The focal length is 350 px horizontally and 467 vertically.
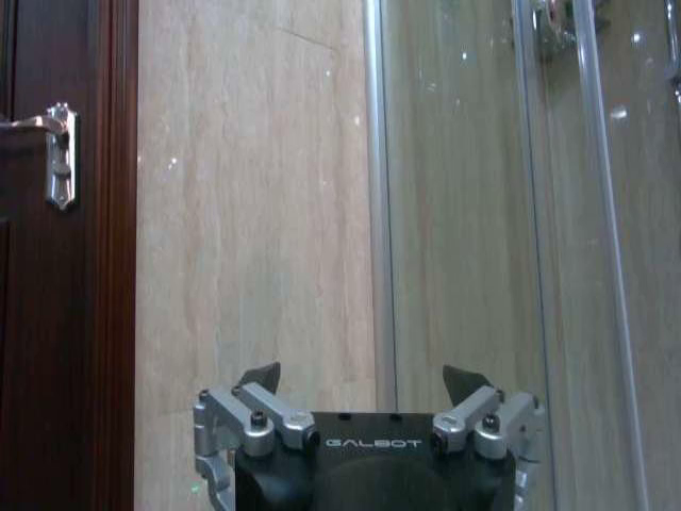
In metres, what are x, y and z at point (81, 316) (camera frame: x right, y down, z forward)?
(-0.495, 0.081, 0.655)

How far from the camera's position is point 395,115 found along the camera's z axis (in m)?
0.87

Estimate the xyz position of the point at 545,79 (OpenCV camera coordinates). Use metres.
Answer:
(0.317, -0.213, 0.549)

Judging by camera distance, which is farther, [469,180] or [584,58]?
[469,180]

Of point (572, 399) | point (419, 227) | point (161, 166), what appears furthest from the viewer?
point (419, 227)

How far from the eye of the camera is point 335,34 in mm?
870

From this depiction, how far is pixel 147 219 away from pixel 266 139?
0.27 meters

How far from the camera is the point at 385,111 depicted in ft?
2.90

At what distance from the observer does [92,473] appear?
0.56 meters

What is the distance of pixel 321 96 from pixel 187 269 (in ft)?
1.41

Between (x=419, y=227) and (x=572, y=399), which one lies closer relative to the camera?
(x=572, y=399)

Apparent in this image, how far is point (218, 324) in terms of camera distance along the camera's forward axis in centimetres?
68.1

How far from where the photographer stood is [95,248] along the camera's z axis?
0.59 m

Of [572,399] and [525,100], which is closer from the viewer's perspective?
[572,399]

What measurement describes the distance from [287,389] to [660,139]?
125.2cm

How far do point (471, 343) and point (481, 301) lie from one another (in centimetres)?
6.2

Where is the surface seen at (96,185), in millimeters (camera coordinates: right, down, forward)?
(-425, -94, 596)

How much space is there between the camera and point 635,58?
3.770ft

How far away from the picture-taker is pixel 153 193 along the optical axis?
641mm

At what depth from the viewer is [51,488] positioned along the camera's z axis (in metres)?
0.62

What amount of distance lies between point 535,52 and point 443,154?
0.703 ft

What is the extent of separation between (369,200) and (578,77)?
468 millimetres

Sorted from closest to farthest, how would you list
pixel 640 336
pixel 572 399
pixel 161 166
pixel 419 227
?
1. pixel 572 399
2. pixel 161 166
3. pixel 419 227
4. pixel 640 336
